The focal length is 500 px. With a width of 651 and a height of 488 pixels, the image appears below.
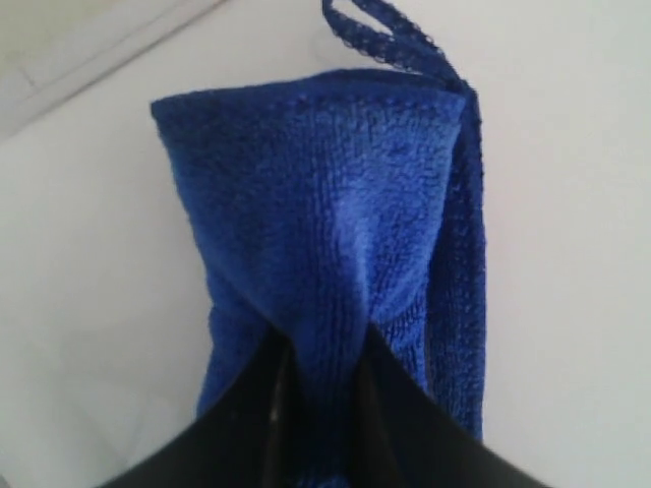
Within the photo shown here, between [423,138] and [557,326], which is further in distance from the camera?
[557,326]

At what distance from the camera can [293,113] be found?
92 mm

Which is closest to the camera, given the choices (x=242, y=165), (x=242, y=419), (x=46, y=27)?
(x=242, y=419)

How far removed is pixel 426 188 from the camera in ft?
0.35

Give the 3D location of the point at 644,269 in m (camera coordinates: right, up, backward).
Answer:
(0.113, -0.016, -0.178)

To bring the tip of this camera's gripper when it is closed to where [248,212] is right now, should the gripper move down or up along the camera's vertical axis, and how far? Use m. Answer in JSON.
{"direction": "up", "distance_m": 0.034}

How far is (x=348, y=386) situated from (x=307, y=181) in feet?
0.14

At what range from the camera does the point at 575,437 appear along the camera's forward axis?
179 mm

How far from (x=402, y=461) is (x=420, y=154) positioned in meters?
0.06

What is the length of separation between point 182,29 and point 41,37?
0.140 feet

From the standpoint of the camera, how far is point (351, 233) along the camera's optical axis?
96 millimetres

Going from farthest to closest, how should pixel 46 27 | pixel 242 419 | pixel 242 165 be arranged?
pixel 46 27
pixel 242 165
pixel 242 419

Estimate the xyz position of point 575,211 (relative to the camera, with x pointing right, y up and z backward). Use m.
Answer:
(0.086, 0.004, -0.174)

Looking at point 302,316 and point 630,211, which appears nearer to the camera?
point 302,316

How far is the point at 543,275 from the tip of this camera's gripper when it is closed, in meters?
0.09

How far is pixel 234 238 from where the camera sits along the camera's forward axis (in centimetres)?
10.0

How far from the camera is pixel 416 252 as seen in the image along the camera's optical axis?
10.9cm

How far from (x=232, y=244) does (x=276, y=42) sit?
9.1 centimetres

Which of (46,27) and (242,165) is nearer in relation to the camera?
(242,165)

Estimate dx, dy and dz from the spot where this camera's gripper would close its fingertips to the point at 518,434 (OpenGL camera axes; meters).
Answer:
(0.068, -0.042, -0.056)

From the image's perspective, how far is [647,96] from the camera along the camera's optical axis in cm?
17.6

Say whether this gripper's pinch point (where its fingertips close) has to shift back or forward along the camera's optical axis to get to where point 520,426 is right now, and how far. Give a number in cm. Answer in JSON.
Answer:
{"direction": "forward", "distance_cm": 5.6}

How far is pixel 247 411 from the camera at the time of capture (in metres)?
0.08

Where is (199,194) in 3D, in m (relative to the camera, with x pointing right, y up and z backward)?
(-0.025, 0.006, -0.100)

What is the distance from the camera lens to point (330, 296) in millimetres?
94

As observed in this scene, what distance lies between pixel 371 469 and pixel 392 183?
5.3 cm

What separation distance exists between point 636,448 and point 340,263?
0.519ft
